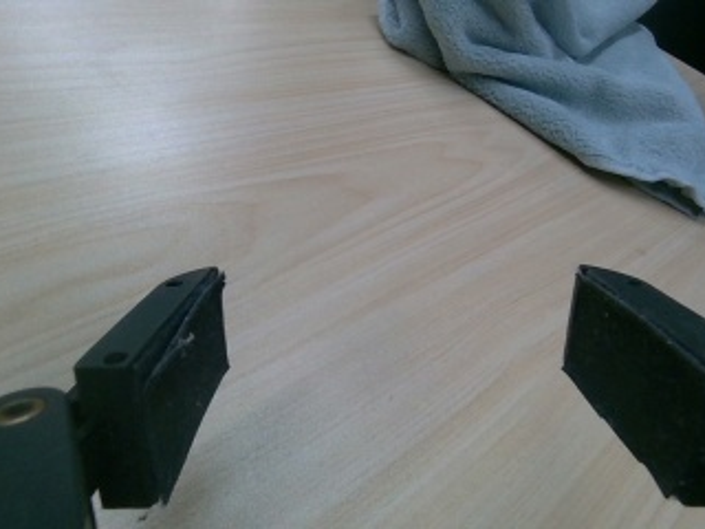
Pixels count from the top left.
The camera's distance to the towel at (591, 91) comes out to 30.9 centimeters.
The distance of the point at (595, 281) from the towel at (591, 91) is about 26.8 centimeters.
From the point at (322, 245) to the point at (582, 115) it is 21.8 centimeters.
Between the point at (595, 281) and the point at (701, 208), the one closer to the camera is the point at (595, 281).
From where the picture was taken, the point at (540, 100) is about 30.5 centimeters away.
